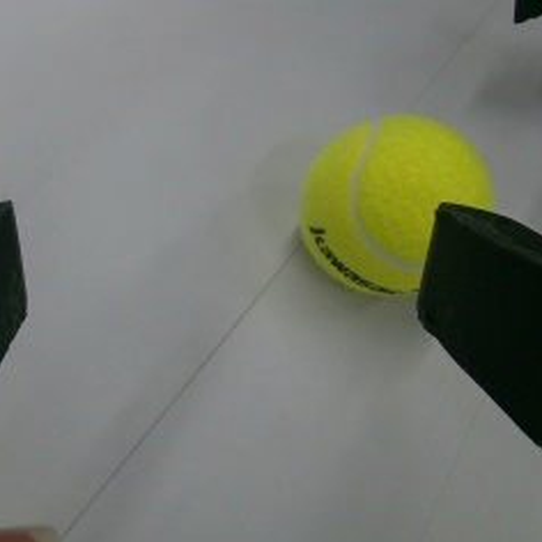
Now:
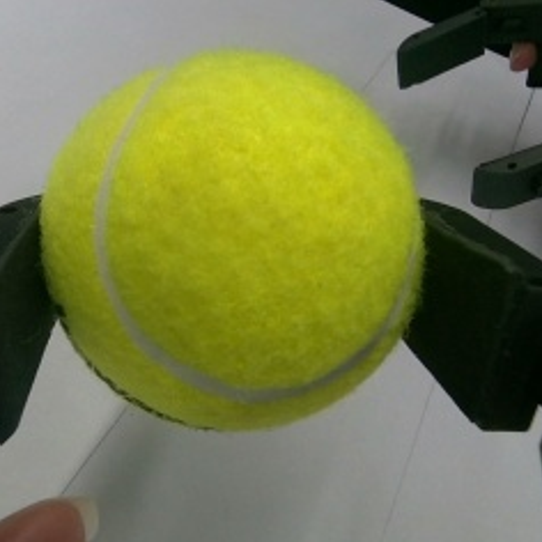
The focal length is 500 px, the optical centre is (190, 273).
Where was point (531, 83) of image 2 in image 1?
out of view
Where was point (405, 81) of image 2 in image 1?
[520, 16]
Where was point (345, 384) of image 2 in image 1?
moved
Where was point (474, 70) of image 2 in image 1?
out of view
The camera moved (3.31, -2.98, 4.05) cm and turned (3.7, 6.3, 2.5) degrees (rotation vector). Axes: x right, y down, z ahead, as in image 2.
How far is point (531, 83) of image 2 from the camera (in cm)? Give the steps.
Match in image 1: out of view, so can't triangulate
Depth ~ 25.2 cm
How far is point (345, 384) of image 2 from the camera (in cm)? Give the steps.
Match in image 1: it moved, so can't triangulate
Depth ~ 8.4 cm
